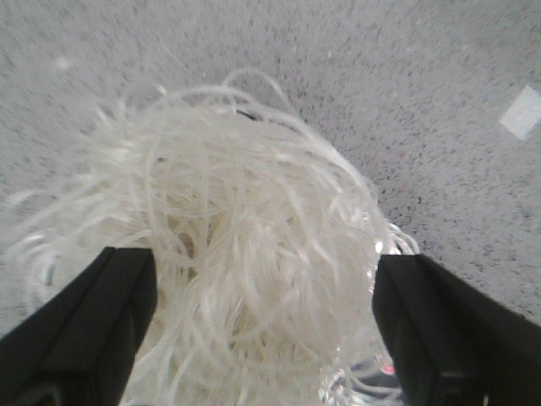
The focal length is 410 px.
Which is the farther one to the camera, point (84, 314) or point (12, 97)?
point (12, 97)

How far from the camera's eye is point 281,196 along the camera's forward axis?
0.171 m

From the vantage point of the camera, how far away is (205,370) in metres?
0.151

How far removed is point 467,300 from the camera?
0.271ft

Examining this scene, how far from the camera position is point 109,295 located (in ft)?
0.287

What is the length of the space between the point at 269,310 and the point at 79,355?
0.088m

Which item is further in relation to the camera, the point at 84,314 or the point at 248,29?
the point at 248,29

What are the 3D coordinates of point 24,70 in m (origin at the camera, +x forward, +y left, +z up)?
(0.271, 0.160, 0.074)

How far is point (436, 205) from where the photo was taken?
0.268 meters

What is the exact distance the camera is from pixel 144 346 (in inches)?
5.98

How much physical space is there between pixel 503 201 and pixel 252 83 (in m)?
0.183

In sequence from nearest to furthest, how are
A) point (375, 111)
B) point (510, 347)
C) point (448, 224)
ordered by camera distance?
point (510, 347)
point (448, 224)
point (375, 111)

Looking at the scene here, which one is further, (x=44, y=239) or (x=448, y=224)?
(x=448, y=224)

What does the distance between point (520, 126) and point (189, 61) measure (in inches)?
9.16

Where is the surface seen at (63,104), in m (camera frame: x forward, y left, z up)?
(0.267, 0.132, 0.051)

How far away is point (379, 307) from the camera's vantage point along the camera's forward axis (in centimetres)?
10.6

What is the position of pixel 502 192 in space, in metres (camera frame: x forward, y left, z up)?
(0.274, -0.152, -0.005)

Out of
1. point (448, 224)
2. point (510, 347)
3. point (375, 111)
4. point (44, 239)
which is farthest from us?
point (375, 111)

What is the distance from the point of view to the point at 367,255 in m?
0.178

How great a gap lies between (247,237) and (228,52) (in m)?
0.174

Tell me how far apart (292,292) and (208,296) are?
0.031m

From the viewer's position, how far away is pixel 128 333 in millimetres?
88

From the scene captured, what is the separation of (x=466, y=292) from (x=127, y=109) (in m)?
0.238
